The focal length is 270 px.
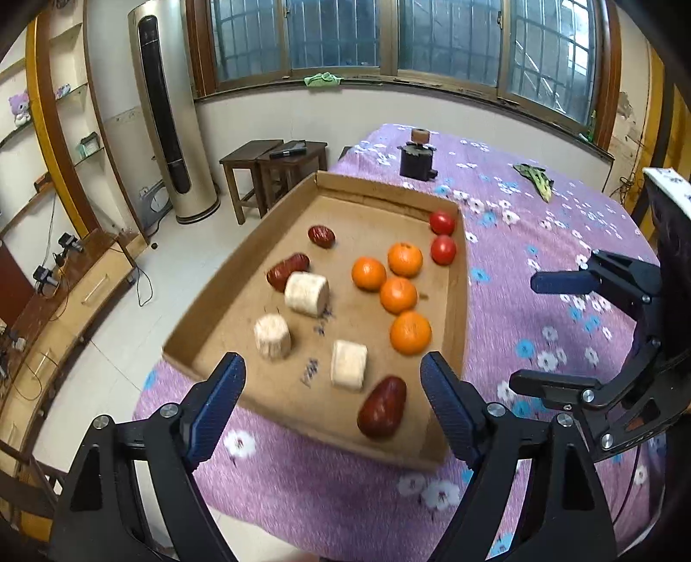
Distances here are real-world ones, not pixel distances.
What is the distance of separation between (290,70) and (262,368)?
1.792 meters

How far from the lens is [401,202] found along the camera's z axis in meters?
0.333

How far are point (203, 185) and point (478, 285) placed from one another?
1.941 metres

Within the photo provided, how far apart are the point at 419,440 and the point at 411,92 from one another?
147.8 cm

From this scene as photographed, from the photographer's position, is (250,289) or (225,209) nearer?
(250,289)

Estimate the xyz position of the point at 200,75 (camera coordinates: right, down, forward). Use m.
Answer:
(-0.943, -1.484, 1.285)

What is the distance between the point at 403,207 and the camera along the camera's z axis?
33.9 cm

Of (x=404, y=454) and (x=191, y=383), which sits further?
(x=191, y=383)

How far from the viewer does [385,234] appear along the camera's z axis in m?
0.313

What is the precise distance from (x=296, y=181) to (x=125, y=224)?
134.3 cm

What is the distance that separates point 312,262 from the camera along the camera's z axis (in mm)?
275

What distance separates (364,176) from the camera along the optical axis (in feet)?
1.383

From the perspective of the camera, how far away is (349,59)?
1.203 metres

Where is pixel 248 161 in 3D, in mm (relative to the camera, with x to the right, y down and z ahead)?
(-458, -669, 1308)

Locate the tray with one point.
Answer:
(463, 302)

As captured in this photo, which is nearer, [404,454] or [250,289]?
[404,454]

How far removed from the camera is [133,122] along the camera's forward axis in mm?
1210

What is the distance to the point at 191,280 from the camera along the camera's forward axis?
1354 millimetres
